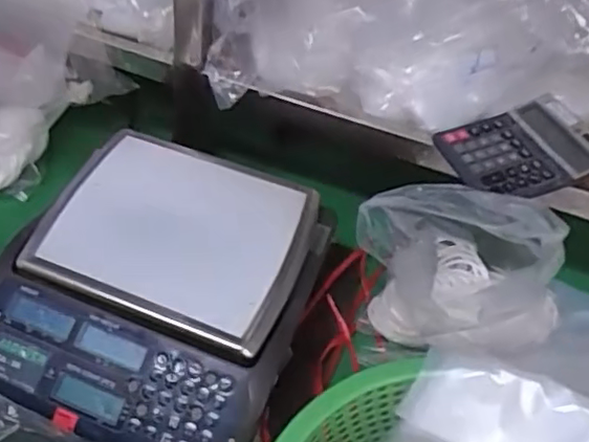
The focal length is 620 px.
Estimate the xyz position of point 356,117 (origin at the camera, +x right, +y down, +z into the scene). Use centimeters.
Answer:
(7.9, -13.3, 81.2)

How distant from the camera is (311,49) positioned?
31.78 inches

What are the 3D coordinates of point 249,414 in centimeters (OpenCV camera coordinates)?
(-4.6, 19.4, 63.1)

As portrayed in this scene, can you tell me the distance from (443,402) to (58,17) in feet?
2.255

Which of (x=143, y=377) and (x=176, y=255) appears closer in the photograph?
(x=143, y=377)

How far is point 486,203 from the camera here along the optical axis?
0.697 meters

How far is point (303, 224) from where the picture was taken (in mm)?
774

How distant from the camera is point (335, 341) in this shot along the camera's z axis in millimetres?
806

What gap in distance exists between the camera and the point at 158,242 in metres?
0.826

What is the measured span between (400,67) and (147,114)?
387mm

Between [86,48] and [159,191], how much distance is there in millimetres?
257

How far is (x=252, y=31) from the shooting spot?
799 millimetres

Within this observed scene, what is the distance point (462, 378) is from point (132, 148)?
48.4cm

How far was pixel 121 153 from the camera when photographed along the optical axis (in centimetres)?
80.8

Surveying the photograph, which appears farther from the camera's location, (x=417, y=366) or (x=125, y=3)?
(x=125, y=3)

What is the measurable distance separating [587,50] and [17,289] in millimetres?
658

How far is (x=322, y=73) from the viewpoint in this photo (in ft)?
2.731

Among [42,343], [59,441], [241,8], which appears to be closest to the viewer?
[59,441]

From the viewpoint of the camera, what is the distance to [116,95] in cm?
92.9

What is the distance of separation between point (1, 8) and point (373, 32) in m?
0.506

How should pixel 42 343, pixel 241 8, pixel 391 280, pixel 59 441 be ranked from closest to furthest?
pixel 59 441
pixel 42 343
pixel 241 8
pixel 391 280

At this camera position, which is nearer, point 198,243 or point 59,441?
point 59,441

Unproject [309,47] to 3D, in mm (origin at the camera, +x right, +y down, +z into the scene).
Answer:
(19, -224, 804)
